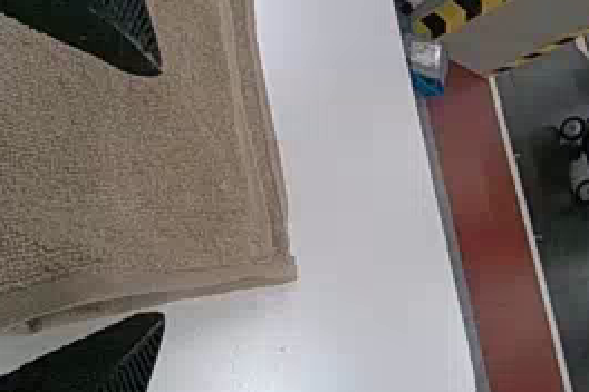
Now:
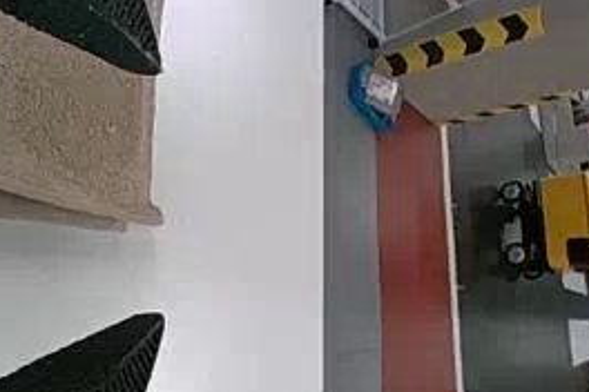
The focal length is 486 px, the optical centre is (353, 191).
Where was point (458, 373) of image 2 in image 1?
[551, 321]
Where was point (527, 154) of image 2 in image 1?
[581, 86]
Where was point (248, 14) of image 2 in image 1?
[332, 32]
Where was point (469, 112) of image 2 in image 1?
[516, 57]
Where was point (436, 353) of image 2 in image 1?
[526, 305]
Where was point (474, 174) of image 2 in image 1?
[529, 119]
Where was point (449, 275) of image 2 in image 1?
[525, 227]
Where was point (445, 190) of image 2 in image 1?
[504, 142]
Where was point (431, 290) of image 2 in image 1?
[510, 245]
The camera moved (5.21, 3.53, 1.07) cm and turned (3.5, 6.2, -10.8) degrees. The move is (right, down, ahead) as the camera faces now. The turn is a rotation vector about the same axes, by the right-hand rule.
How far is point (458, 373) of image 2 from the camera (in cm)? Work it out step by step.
Match in image 1: (551, 321)
Lens distortion: small
With the camera's turn undone = (551, 321) rotated by (-3.5, -6.2, 10.8) degrees = (466, 378)
Shift in x = 466 − 458 = 8 px, too small to triangulate
Estimated depth ≈ 279.0 cm
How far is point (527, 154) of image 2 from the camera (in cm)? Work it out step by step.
Match in image 1: (581, 86)
Lens distortion: small
With the camera's turn undone = (581, 86) rotated by (-3.5, -6.2, 10.8) degrees = (530, 158)
Shift in y = 158 − 154 = 4 px, too small to triangulate
Estimated depth ≈ 543.6 cm
